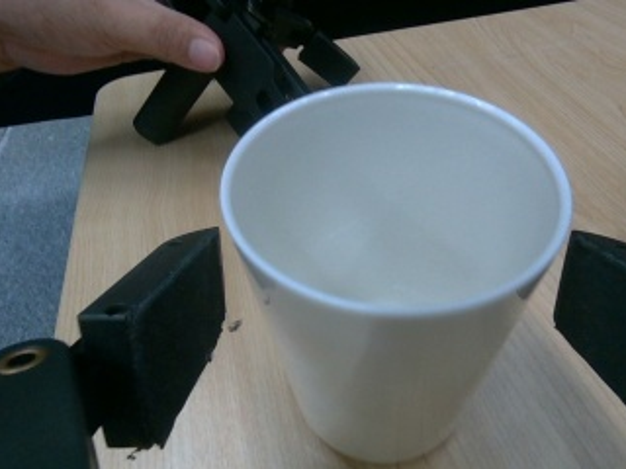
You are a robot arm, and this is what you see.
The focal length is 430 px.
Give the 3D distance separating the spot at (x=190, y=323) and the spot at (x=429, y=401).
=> ~62 mm
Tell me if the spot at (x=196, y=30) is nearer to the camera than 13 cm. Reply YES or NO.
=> NO
